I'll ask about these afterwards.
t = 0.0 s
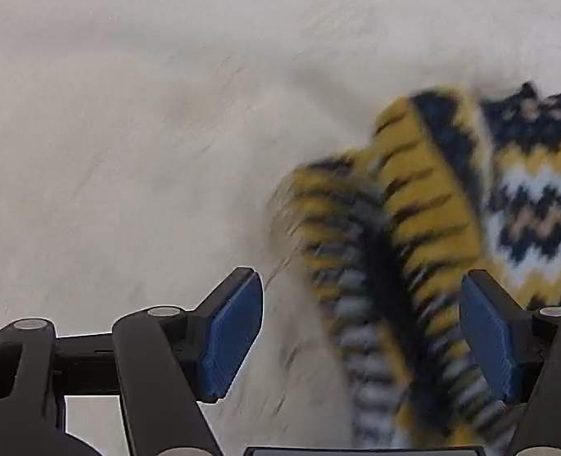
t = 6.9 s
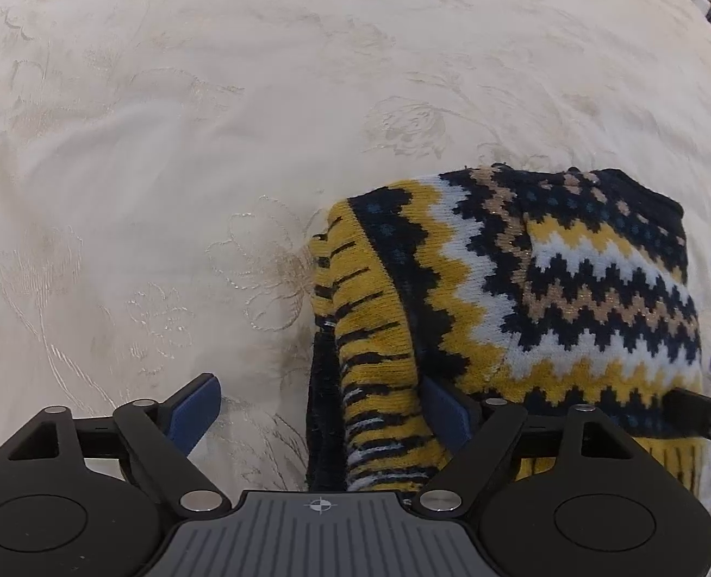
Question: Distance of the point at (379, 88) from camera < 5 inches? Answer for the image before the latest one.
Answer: no

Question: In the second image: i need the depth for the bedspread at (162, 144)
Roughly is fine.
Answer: 8 inches

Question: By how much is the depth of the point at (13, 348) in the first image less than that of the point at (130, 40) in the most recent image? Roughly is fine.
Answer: 4 inches

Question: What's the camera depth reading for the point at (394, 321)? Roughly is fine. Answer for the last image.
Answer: 6 inches

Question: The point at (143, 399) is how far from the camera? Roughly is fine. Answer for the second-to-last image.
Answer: 3 inches

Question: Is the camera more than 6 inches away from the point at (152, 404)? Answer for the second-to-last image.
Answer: no

